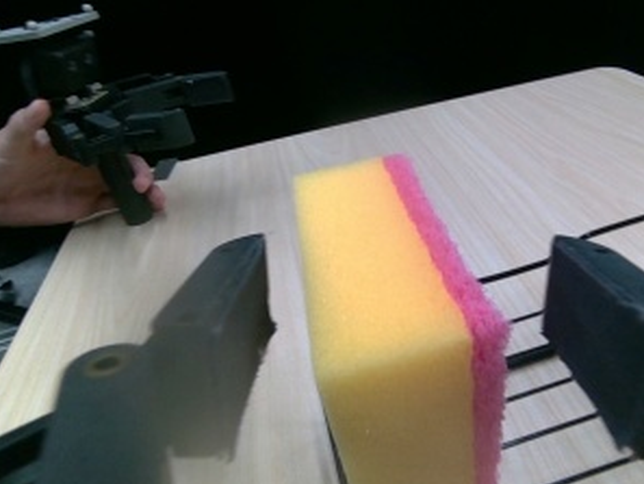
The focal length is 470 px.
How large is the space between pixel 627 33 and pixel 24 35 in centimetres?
94.7

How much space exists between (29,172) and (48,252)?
4.926ft

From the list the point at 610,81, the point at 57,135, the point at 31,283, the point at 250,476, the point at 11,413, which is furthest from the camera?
the point at 31,283

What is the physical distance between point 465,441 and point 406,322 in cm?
2.6

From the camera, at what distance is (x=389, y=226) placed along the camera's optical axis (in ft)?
0.314

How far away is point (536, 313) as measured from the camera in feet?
0.816

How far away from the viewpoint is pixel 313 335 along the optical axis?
0.078 m

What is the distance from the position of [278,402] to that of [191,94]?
257mm

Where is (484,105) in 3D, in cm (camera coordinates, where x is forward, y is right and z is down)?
(48.6, 17.4, -14.5)

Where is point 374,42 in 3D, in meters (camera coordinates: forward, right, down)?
(0.771, 0.088, -0.330)

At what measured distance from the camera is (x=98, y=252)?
39.3 centimetres

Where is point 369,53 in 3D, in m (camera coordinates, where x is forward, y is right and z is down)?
(0.779, 0.081, -0.315)

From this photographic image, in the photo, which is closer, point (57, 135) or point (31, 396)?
point (31, 396)

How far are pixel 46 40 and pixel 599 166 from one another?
414mm

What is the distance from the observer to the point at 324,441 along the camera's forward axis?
8.60 inches

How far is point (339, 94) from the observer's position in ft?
2.661

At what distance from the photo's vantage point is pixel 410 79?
81.3 centimetres

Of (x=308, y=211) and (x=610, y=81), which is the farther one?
(x=610, y=81)

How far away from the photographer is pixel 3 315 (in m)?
1.283

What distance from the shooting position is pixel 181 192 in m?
0.454

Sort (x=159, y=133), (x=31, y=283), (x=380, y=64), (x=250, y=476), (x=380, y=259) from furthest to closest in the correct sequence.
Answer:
(x=31, y=283), (x=380, y=64), (x=159, y=133), (x=250, y=476), (x=380, y=259)

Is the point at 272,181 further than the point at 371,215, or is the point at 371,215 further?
the point at 272,181

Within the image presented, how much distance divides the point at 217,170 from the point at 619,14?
793 mm
